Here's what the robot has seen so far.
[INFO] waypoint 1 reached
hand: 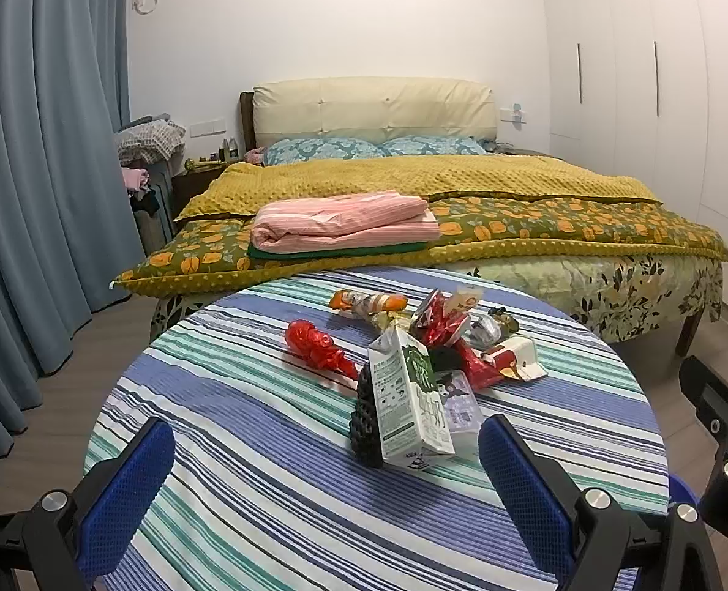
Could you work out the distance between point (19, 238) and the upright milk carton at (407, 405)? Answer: 1479 mm
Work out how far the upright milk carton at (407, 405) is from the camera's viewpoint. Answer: 277 mm
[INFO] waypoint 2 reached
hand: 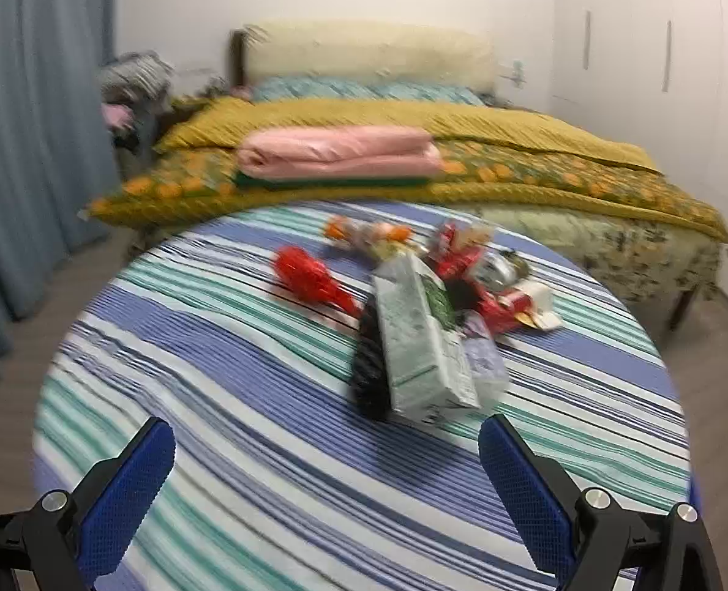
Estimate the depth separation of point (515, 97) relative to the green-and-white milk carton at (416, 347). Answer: 2249 mm
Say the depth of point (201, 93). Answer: 2100 mm
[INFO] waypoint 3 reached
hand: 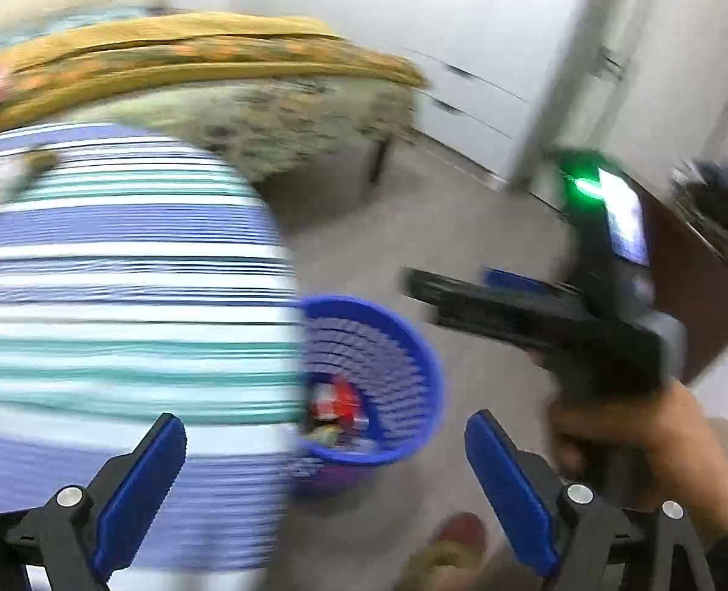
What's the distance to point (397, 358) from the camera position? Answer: 574 mm
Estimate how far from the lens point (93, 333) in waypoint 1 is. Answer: 1363 mm
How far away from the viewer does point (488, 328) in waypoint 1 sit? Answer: 462 mm
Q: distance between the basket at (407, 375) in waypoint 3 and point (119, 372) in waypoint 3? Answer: 454 mm
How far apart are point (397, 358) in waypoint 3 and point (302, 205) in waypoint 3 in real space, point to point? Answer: 746 mm
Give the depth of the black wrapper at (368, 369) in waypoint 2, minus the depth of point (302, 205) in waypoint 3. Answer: -901 mm
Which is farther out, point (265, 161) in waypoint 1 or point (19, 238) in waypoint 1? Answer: point (265, 161) in waypoint 1
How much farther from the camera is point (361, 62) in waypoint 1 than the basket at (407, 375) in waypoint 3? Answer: 1695 mm
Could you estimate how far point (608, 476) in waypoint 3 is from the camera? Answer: 156 mm
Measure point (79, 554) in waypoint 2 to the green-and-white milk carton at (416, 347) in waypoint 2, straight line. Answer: 209 mm
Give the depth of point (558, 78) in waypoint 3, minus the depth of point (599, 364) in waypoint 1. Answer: 983 mm
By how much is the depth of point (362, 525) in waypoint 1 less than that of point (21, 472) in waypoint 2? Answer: 297 mm
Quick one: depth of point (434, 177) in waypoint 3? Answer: 1676 mm
